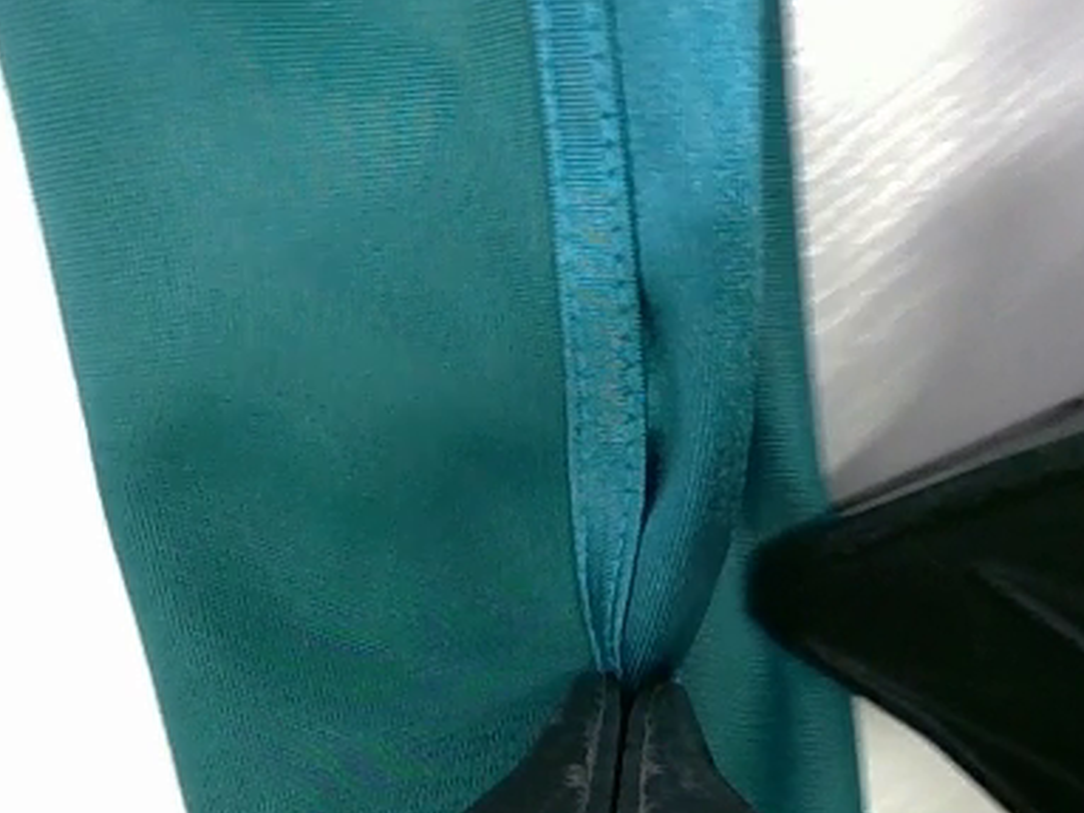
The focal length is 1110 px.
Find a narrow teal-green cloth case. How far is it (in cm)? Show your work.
Pixel: (414, 165)
Opposite edges: (87, 413), (803, 357)
Apparent span = sqrt((803 - 87)^2 + (413 - 357)^2) = 718 px
Actual span: about 8.7 cm
Depth = focal length * actual span / apparent span = 1110 * 8.7 / 718 = 13.4 cm
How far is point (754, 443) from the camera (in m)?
0.140
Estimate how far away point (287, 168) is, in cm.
12.5
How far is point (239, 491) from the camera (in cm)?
13.4
